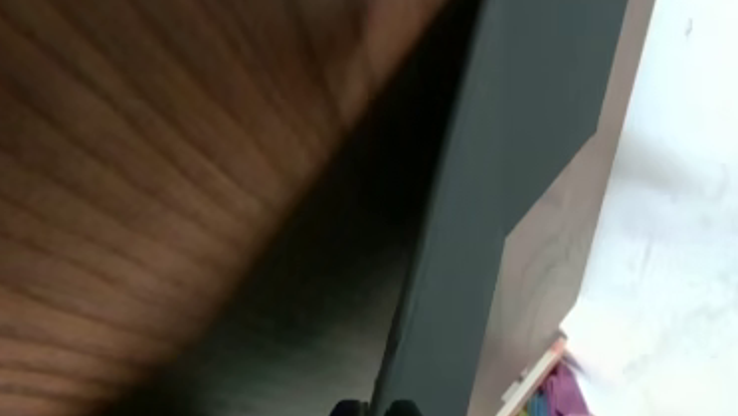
the surface at x=144, y=293-the surface at x=102, y=170 closer to camera: The surface at x=102, y=170.
the surface at x=392, y=184 observed depth: 0.191 metres.
farthest of the surface at x=26, y=164 and the surface at x=737, y=221: The surface at x=737, y=221.
depth at the surface at x=263, y=166: 0.136 metres.
distance camera to the surface at x=166, y=297: 0.137 metres.
